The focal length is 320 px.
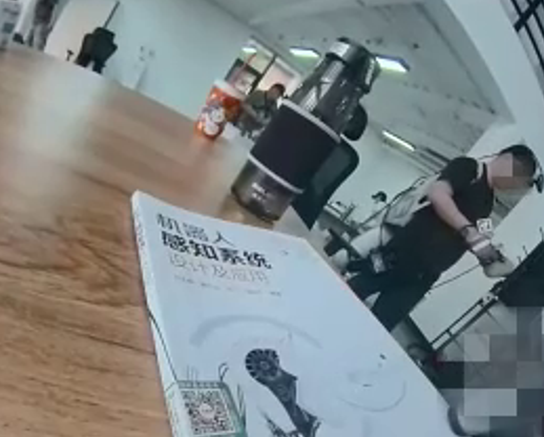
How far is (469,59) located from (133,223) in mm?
3303

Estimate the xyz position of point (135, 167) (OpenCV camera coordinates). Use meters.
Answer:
(-0.146, -0.061, 0.335)

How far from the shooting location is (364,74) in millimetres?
379

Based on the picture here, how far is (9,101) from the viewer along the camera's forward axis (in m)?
0.301

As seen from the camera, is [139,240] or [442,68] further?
[442,68]

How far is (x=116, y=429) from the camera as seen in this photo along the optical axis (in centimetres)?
9.0

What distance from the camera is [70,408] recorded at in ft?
0.283

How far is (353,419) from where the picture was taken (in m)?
0.166

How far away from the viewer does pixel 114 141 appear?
367 millimetres

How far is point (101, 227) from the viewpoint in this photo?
0.197 meters

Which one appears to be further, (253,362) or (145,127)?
(145,127)

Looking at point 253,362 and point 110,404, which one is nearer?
point 110,404

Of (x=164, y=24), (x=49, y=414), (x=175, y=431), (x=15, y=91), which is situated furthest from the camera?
(x=164, y=24)

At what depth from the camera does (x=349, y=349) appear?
239 millimetres

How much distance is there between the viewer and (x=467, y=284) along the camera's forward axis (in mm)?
3219

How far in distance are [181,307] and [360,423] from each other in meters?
0.130

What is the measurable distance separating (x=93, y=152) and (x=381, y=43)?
452.9 cm

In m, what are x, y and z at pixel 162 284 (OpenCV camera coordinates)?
(-0.063, 0.037, 0.173)

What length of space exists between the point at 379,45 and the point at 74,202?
4.693m

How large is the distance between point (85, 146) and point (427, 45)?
3938 millimetres

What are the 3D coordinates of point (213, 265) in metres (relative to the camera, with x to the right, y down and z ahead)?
(-0.042, 0.033, 0.226)

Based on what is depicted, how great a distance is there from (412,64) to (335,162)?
3066mm

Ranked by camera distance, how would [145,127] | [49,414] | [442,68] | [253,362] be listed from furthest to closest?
[442,68], [145,127], [253,362], [49,414]
